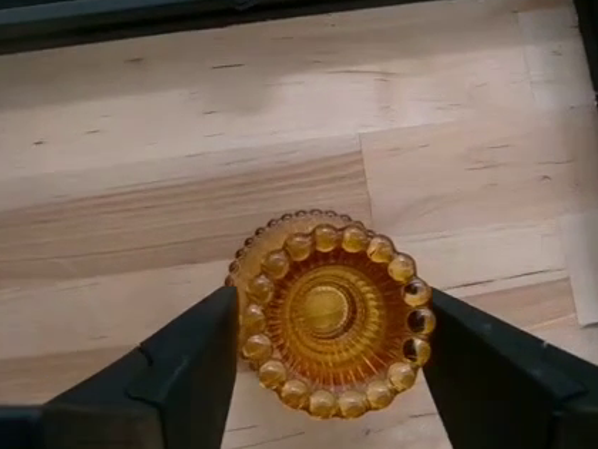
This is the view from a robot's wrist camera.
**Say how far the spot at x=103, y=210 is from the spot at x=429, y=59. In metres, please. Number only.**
0.150

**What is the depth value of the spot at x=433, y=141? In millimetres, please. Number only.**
193

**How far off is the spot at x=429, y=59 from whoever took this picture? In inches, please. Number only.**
7.7

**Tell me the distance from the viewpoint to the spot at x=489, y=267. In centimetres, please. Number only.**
18.8

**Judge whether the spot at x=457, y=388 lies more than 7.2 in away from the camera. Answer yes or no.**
no

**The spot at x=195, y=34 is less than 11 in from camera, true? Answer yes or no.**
yes

